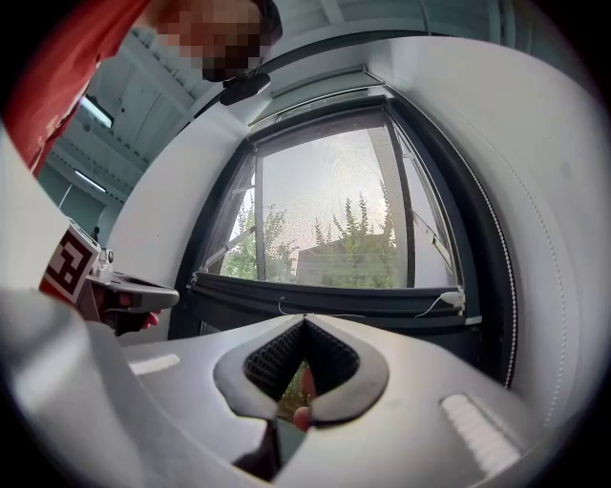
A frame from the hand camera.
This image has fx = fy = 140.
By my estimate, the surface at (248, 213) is 26.9 inches from the camera.
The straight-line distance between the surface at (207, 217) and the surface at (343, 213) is 20.2 inches.
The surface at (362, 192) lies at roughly 20.6 inches from the camera.
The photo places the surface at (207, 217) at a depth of 18.5 inches.
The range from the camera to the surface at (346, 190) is 21.6 inches.
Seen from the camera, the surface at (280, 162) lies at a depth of 27.0 inches.
